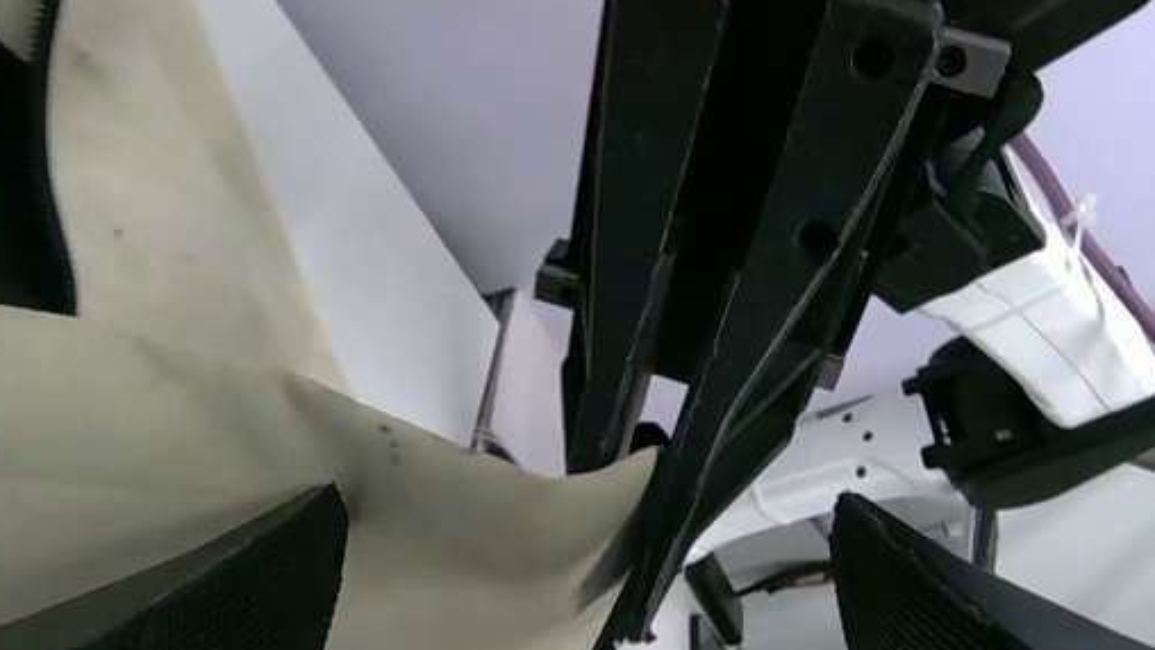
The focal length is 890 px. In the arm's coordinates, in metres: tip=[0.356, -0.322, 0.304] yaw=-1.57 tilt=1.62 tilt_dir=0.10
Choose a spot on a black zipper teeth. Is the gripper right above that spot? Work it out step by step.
Black zipper teeth: at (44, 35)
Spot straight below the gripper: (392, 565)
Error right in the image ≈ -0.082 m
Error up in the image ≈ 0.246 m
Image right, in the arm's axes = (cos(yaw), sin(yaw)) = (cos(-1.57), sin(-1.57)) = (0.001, -1.000)
Image up, in the arm's axes = (-sin(yaw), cos(yaw)) = (1.000, 0.001)
Move = error right · image right + error up · image up = -0.082 · (0.001, -1.000) + 0.246 · (1.000, 0.001) = (0.246, 0.082) m
Goal = tip + move = (0.356, -0.322) + (0.246, 0.082) = (0.602, -0.240) m
Distance to move = √(0.246² + 0.082²) = 0.259 m
Lined up (within 0.02 m)? 0.259 ≥ 0.02, so no
